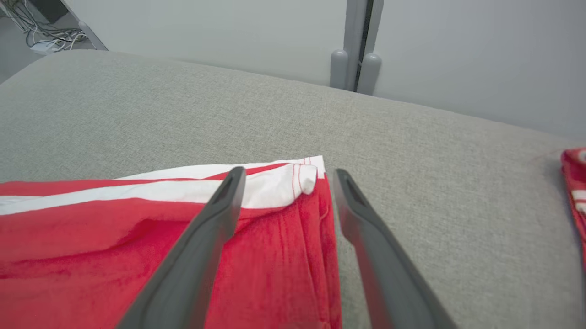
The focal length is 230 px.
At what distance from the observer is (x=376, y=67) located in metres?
0.487

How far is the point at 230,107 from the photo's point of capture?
0.862 feet

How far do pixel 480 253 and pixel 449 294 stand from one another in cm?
3.9

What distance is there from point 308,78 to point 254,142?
0.423m

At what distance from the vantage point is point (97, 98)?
11.94 inches

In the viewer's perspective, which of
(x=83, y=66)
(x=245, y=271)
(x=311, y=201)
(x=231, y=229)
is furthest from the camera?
(x=83, y=66)

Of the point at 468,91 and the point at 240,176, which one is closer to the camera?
the point at 240,176

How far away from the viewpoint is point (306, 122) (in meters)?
0.239

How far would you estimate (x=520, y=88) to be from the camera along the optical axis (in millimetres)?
400

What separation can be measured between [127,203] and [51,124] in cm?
24.4

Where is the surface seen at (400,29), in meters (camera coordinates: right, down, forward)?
(0.206, -0.246, 0.414)

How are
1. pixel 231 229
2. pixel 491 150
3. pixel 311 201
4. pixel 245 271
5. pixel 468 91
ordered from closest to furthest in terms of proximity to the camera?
pixel 231 229 < pixel 245 271 < pixel 311 201 < pixel 491 150 < pixel 468 91

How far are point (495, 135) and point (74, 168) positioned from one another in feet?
1.428

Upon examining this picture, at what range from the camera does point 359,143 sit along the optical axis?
216 millimetres

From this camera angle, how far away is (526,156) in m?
0.198

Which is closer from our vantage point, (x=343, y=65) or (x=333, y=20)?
(x=333, y=20)

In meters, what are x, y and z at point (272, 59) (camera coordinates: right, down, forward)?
(-0.048, -0.265, 0.588)

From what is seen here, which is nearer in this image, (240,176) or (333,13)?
(240,176)

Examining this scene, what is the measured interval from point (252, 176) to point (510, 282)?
191 millimetres

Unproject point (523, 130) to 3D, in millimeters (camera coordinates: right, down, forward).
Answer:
(243, -31, 224)

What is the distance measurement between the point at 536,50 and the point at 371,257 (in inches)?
20.22

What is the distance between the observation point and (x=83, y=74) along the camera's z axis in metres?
0.352

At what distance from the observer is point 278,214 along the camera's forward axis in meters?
0.163
